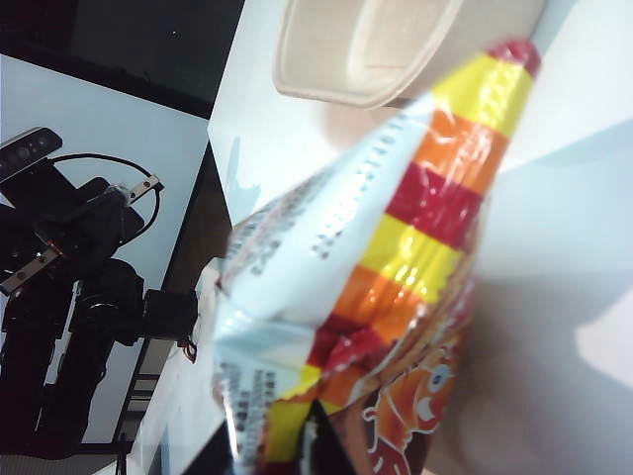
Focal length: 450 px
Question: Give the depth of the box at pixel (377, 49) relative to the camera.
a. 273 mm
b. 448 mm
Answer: a.

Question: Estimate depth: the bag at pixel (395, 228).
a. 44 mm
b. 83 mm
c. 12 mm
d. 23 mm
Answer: b.

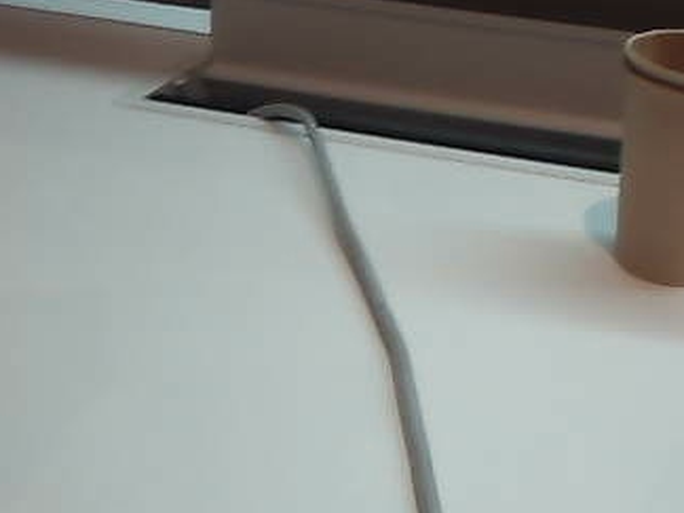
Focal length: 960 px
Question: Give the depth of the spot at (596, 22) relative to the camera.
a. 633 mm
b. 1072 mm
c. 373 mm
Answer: a.

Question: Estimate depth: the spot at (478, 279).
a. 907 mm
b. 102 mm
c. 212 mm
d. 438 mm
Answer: d.

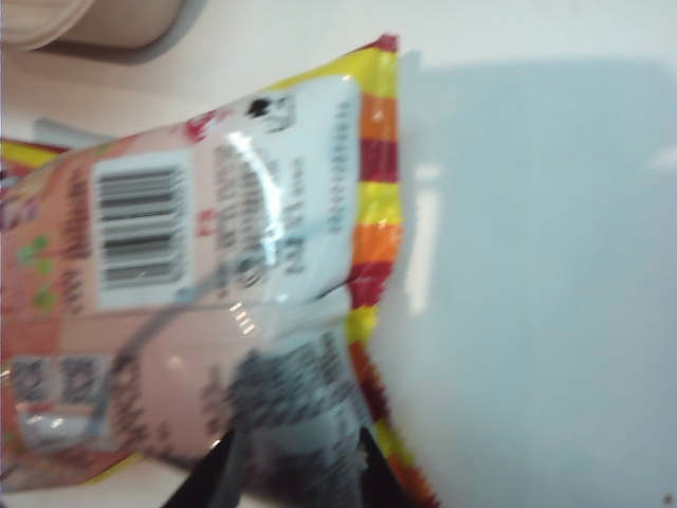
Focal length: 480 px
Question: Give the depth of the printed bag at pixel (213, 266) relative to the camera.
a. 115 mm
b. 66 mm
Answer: a.

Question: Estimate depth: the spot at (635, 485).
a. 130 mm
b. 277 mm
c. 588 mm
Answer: a.

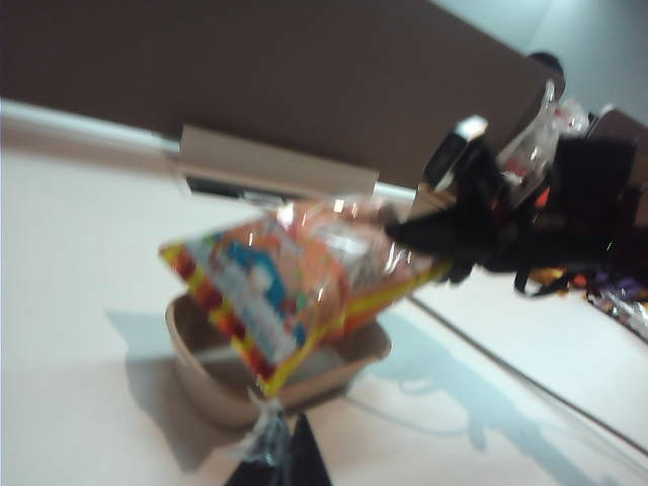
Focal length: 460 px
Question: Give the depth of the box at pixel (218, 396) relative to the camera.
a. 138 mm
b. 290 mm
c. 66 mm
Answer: b.

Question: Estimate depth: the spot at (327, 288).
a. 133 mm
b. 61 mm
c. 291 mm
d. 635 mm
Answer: c.

